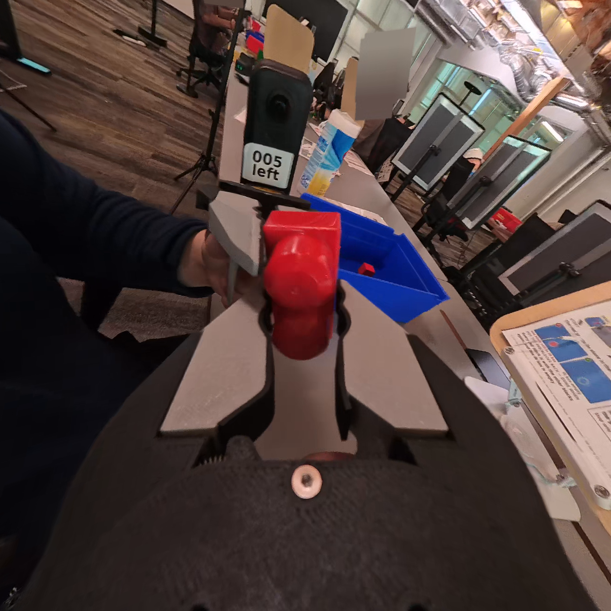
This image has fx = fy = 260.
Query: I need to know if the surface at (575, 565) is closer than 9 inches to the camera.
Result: Nope.
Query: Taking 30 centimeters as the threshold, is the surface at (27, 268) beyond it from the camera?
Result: Nope.
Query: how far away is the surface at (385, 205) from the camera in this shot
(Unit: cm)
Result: 110.0 centimeters.
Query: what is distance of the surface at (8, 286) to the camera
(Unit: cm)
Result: 18.2 centimeters.
